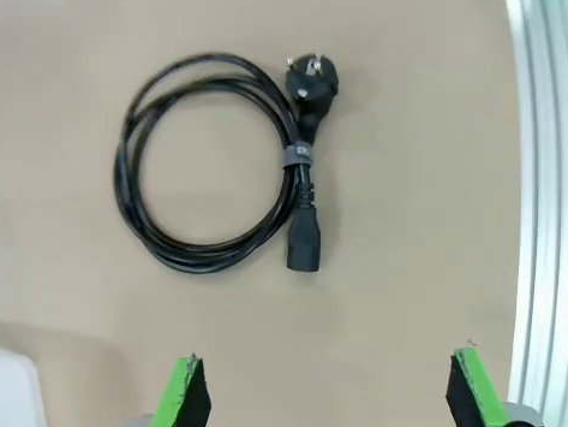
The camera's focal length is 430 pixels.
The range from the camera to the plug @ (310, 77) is 279 millimetres.
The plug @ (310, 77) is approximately 28 millimetres in width.
